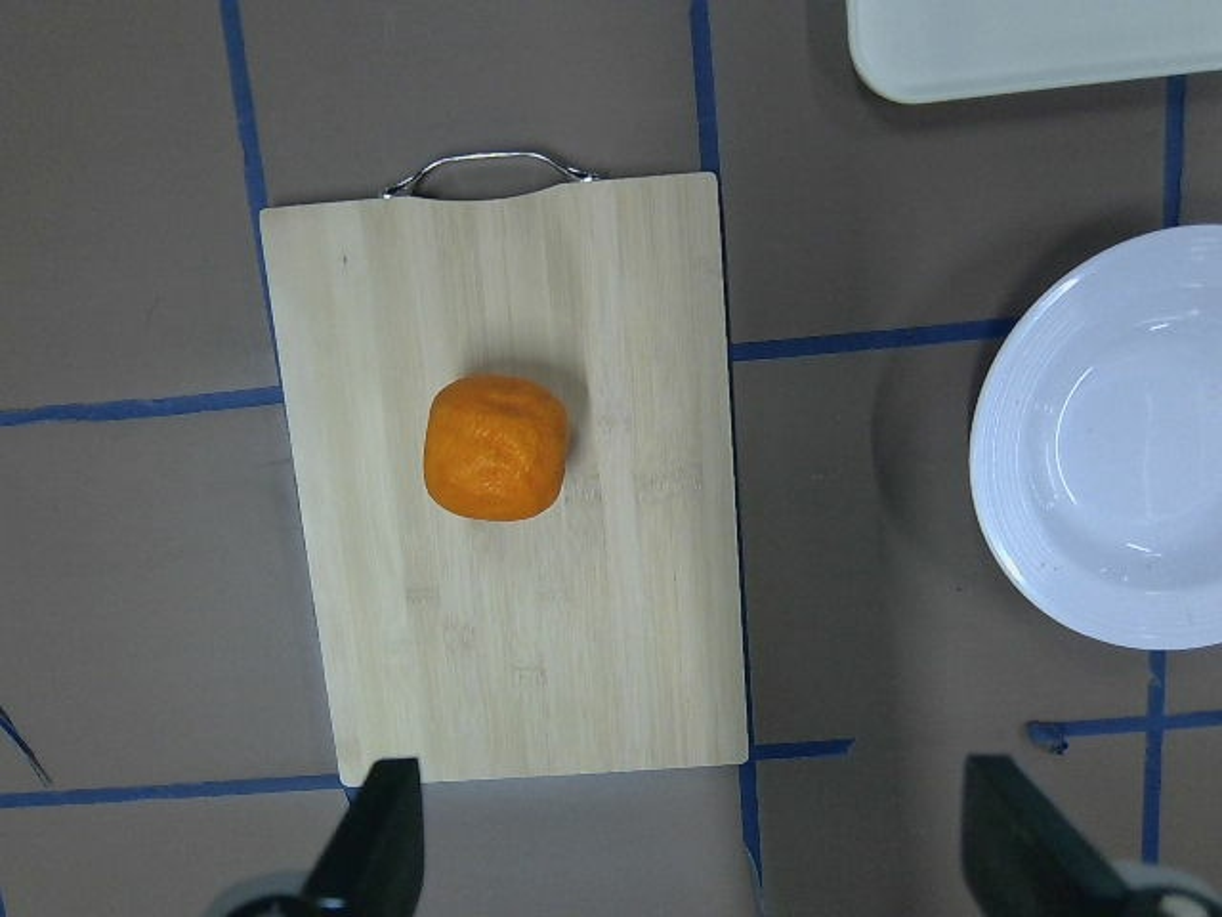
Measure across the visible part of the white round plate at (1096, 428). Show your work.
Actual span ~ 20.0 cm
Edge pixels: (1095, 256), (1095, 637)
Span in pixels = 637 - 256 = 381 px
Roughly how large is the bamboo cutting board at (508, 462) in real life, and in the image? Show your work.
Actual span ~ 32.4 cm
Edge pixels: (488, 202), (534, 775)
Span in pixels = sqrt((534 - 488)**2 + (775 - 202)**2) = 575 px
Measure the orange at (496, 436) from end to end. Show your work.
Actual span ~ 7.0 cm
Edge pixels: (487, 518), (504, 378)
Span in pixels = sqrt((504 - 487)**2 + (518 - 378)**2) = 141 px
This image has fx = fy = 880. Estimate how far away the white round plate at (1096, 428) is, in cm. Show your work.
Distance = focal length * actual span / span in pixels = 880 * 20.0 / 381 = 46.2 cm
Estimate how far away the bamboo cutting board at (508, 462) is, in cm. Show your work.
Distance = focal length * actual span / span in pixels = 880 * 32.4 / 575 = 49.6 cm
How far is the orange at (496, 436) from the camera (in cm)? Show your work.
Distance = focal length * actual span / span in pixels = 880 * 7.0 / 141 = 43.7 cm
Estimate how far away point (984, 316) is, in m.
0.47
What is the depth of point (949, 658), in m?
0.51
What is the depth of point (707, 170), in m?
0.46
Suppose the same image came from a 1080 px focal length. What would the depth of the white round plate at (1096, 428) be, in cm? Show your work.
Distance = focal length * actual span / span in pixels = 1080 * 20.0 / 381 = 56.7 cm
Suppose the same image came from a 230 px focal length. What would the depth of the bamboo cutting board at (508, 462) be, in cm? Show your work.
Distance = focal length * actual span / span in pixels = 230 * 32.4 / 575 = 13.0 cm
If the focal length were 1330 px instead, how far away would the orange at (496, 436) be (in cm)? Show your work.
Distance = focal length * actual span / span in pixels = 1330 * 7.0 / 141 = 66.0 cm
